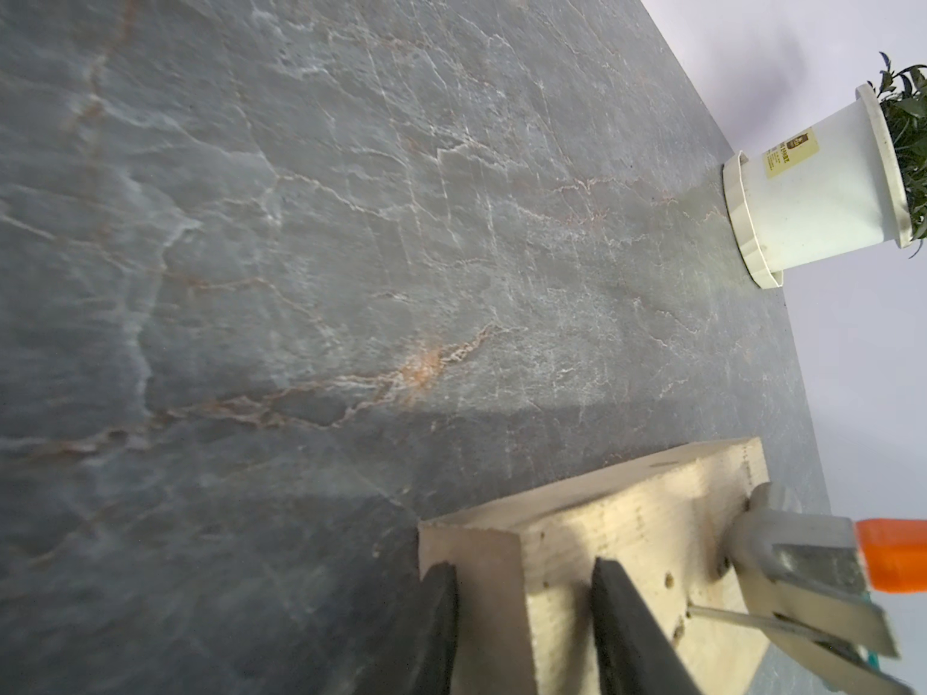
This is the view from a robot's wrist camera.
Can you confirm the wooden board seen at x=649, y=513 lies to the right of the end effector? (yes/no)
Yes.
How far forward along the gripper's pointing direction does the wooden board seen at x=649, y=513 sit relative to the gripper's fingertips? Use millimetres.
About 26 mm.
